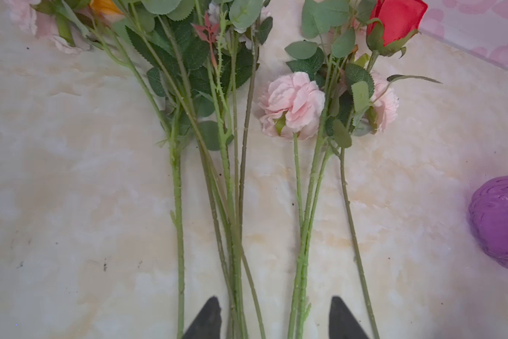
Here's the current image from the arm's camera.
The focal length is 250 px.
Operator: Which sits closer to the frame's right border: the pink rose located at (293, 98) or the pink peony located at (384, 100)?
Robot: the pink peony
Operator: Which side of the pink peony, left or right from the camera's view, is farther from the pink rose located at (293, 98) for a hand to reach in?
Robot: right
